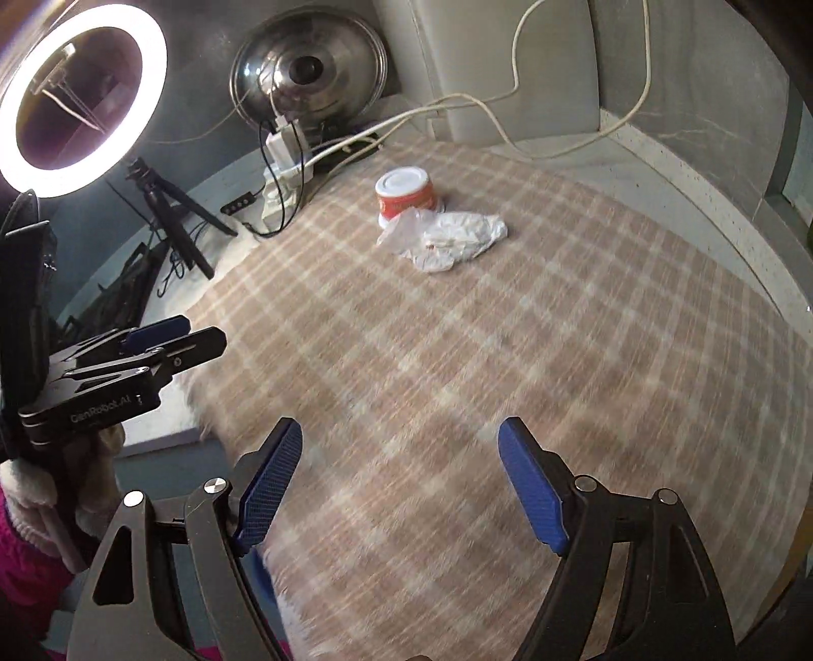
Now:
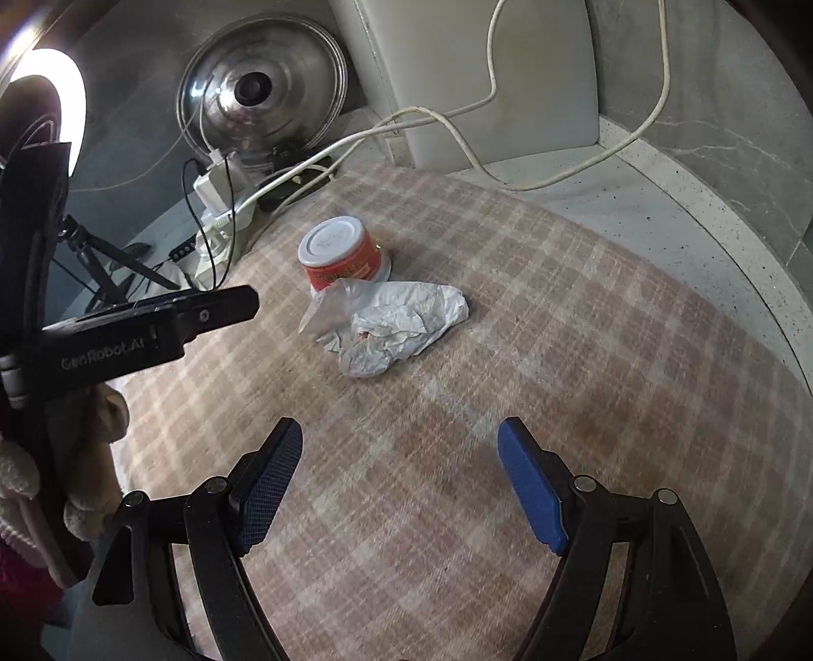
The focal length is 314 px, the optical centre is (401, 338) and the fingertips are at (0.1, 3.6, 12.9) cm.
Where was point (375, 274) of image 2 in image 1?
[435, 208]
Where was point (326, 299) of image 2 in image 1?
[401, 222]
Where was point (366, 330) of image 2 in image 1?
[432, 243]
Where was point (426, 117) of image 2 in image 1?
[468, 102]
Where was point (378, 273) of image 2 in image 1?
[437, 208]
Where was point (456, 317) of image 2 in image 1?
[499, 235]
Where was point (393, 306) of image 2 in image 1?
[452, 227]
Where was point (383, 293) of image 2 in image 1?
[444, 219]
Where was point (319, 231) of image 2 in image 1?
[391, 176]
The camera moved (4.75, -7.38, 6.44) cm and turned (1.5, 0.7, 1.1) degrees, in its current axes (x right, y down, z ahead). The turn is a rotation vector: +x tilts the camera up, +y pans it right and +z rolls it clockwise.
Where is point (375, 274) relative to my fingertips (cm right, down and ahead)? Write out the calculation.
Same point in image 1: (435, 208)
Lens distortion: too large to triangulate
Depth by eye ~ 23.4 cm
Right of the camera = (x - centre x) * depth / focal length = (375 - 401) * 23.4 / 314 = -1.9 cm
Down from the camera = (y - centre y) * depth / focal length = (274 - 338) * 23.4 / 314 = -4.8 cm
From the fingertips = (right, down, depth) - fingertips = (-1.9, -4.8, 23.4) - (0.1, 3.6, 12.9) = (-2.0, -8.4, 10.5) cm
Between the fingers? no
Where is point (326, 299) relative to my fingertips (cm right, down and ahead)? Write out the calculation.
Same point in image 1: (401, 222)
Lens distortion: small
With the camera's turn undone = (401, 222) rotated by (-1.5, -0.7, -1.1) degrees = (395, 231)
Disparity in x = 395 - 326 = 69 px
Pixels from centre = 395 - 401 = -6 px
Depth = (focal length * move right - pixels from centre * move ahead) / disparity = (314 * 4.75 - (-6) * 6.44) / 69 = (1491.5 - (-38.64)) / 69 = 1530.14 / 69 = 22.2 cm
Right of the camera = (x - centre x) * depth / focal length = (326 - 401) * 22.2 / 314 = -5.3 cm
Down from the camera = (y - centre y) * depth / focal length = (299 - 338) * 22.2 / 314 = -2.8 cm
From the fingertips = (right, down, depth) - fingertips = (-5.3, -2.8, 22.2) - (0.1, 3.6, 12.9) = (-5.4, -6.4, 9.3) cm
Between the fingers? no
